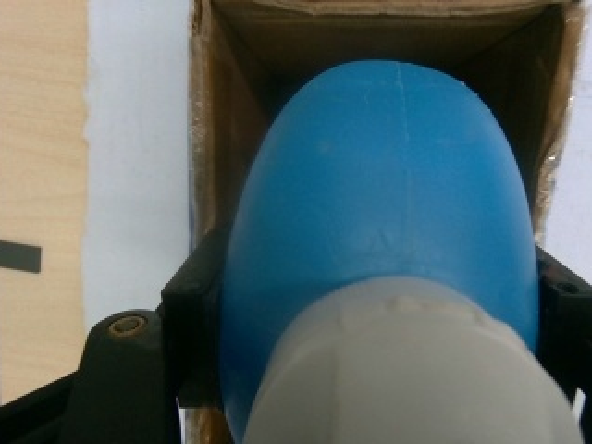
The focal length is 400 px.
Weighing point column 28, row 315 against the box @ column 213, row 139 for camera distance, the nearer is the box @ column 213, row 139.
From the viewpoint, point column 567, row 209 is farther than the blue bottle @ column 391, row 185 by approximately 191 mm.
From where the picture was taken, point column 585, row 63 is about 247 mm away.
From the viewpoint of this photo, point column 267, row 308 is 71 mm away.
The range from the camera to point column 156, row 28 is 274 mm.
